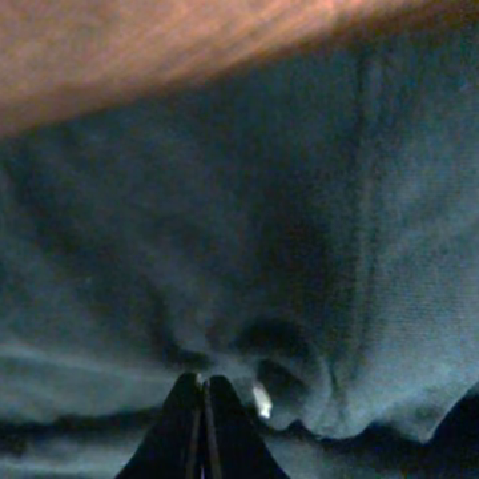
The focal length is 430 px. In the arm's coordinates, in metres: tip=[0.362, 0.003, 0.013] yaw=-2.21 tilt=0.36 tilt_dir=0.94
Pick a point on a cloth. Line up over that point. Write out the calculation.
Cloth: pixel (327, 228)
Going straight down, the gripper lands at: (233, 332)
Offset right in the picture ≈ 0.020 m
Offset up in the picture ≈ 0.034 m
Picture right, in the arm's axes = (cos(yaw), sin(yaw)) = (cos(-2.21), sin(-2.21)) = (-0.597, -0.803)
Picture up, in the arm's axes = (-sin(yaw), cos(yaw)) = (0.803, -0.597)
Move = offset right × picture right + offset up × picture up = 0.020 × (-0.597, -0.803) + 0.034 × (0.803, -0.597) = (0.015, -0.036) m
New position = tip + move = (0.362, 0.003) + (0.015, -0.036) = (0.377, -0.033) m
Length of the move = √(0.015² + (-0.036)²) = 0.039 m
Lined up to begin with (within 0.02 m)? 0.039 ≥ 0.02, so no
